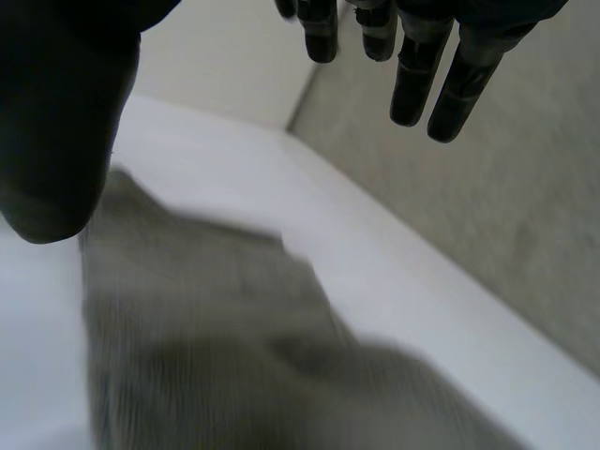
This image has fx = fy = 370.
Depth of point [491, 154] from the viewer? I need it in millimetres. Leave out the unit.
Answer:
619
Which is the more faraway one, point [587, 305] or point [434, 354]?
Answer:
point [587, 305]
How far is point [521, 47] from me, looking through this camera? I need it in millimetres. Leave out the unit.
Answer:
589
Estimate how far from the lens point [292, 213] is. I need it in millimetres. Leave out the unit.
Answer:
521
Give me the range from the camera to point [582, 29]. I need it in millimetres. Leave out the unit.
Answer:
535
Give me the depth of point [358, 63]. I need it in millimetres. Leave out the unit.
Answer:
816
